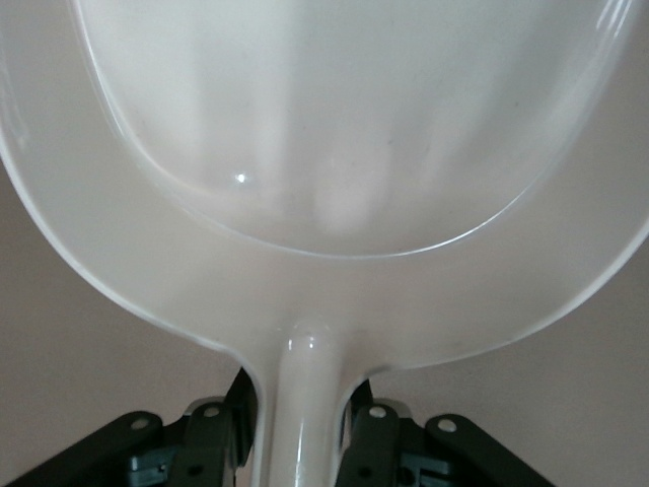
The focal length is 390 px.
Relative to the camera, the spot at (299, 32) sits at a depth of 15 cm.
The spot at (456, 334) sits 13 cm from the camera.
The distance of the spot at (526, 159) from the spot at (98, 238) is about 16 cm.
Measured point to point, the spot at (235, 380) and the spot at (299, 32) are 13 cm apart.
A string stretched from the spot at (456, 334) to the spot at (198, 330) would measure 9 cm.
